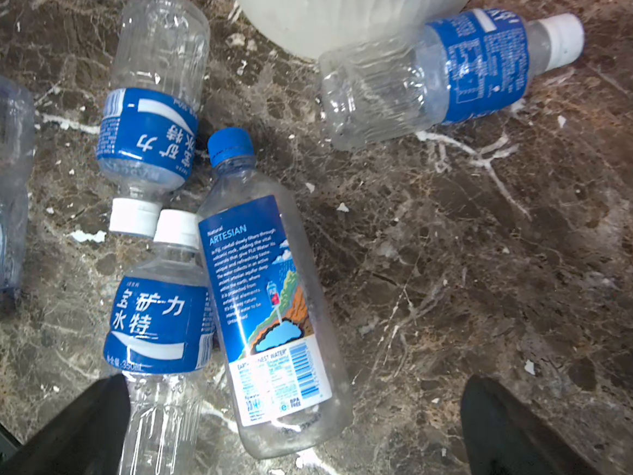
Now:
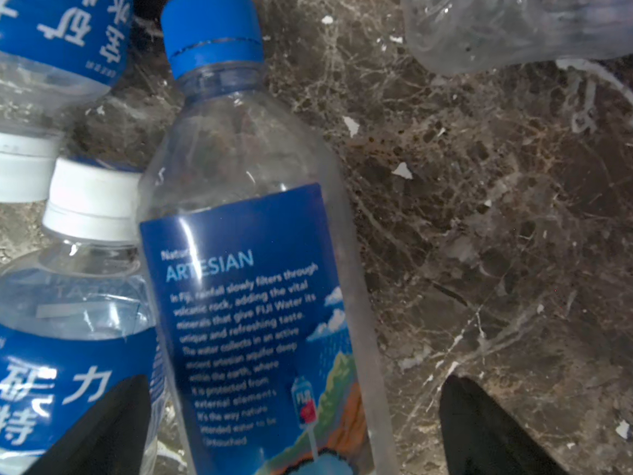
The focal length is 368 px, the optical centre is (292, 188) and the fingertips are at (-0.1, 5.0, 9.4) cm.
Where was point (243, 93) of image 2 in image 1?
[244, 169]
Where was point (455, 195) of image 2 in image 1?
[375, 217]
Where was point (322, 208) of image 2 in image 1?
[276, 205]
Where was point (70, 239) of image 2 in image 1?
[167, 244]
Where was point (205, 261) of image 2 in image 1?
[225, 232]
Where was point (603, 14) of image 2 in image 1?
[388, 111]
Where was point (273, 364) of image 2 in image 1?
[257, 276]
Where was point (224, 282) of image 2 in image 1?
[234, 240]
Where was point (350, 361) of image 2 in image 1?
[295, 274]
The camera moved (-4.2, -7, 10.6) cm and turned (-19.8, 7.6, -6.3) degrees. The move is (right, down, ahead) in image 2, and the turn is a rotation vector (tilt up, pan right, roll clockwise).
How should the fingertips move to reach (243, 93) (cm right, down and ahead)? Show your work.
Match in image 1: (244, 169)
Lens distortion: small
Without the rotation = (244, 169) rotated by (19.8, -7.6, 6.3) degrees = (197, 22)
Disparity in y = 22 - 93 = -71 px
Pixels from centre = 22 - 188 = -166 px
Depth = (focal length · move down - pixels from centre · move ahead) / disparity = (368 · (-7) - (-166) · 10.6) / (-71) = (-2576 - (-1759.6)) / (-71) = -816.4 / (-71) = 11.5 cm
Right of the camera ≈ -1.5 cm
Down from the camera ≈ -2.8 cm
From the fingertips = (right, down, depth) - fingertips = (-1.5, -2.8, 11.5) - (-0.1, 5.0, 9.4) = (-1.4, -7.8, 2.1) cm
Between the fingers? no
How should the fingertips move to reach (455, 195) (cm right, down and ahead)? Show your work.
Match in image 1: (375, 217)
Lens distortion: small
Without the rotation = (375, 217) rotated by (19.8, -7.6, 6.3) degrees = (330, 95)
Disparity in x = 330 - 455 = -125 px
Pixels from centre = 330 - 292 = 38 px
Depth = (focal length · move right - pixels from centre · move ahead) / disparity = (368 · (-4.2) - 38 · 10.6) / (-125) = (-1545.6 - 402.8) / (-125) = -1948.4 / (-125) = 15.6 cm
Right of the camera = (x - centre x) · depth / focal length = (455 - 292) · 15.6 / 368 = 6.9 cm
Down from the camera = (y - centre y) · depth / focal length = (195 - 188) · 15.6 / 368 = 0.3 cm
From the fingertips = (right, down, depth) - fingertips = (6.9, 0.3, 15.6) - (-0.1, 5.0, 9.4) = (7.0, -4.7, 6.2) cm
Between the fingers? no
